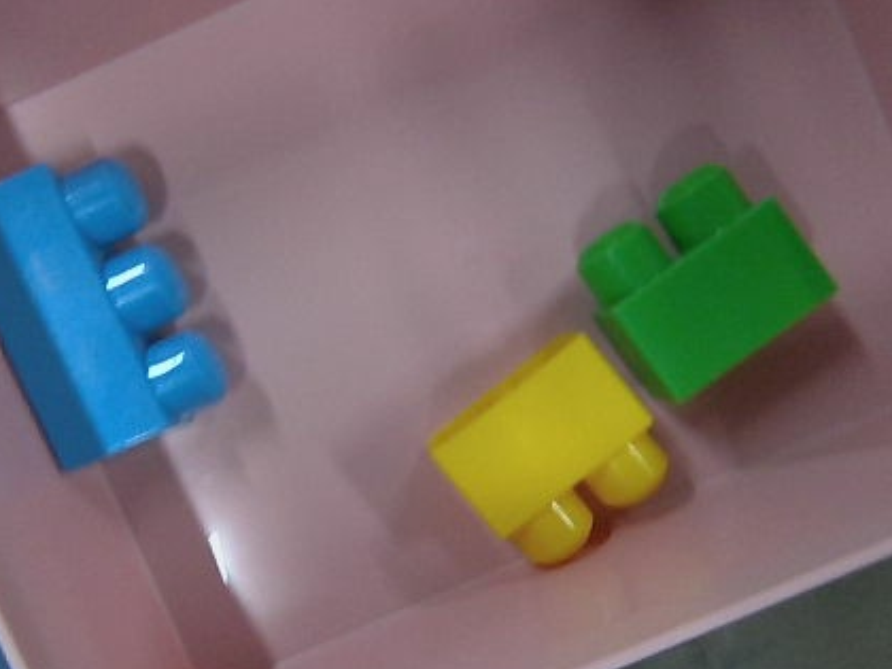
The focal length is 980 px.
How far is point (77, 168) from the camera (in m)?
0.34
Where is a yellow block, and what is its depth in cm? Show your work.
Position in the image: (563, 425)
Edges: (480, 514), (631, 393)
Size in the image = √((631 - 480)² + (514 - 393)²) = 193 px
Physical size ≈ 6.2 cm
Depth = focal length · physical size / size in the image = 980 · 6.2 / 193 = 31.5 cm
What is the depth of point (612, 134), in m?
0.34
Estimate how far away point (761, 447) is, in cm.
34.9
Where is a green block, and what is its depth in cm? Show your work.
Position in the image: (691, 315)
Edges: (612, 342), (786, 217)
Size in the image = √((786 - 612)² + (342 - 217)²) = 214 px
Physical size ≈ 6.6 cm
Depth = focal length · physical size / size in the image = 980 · 6.6 / 214 = 30.2 cm
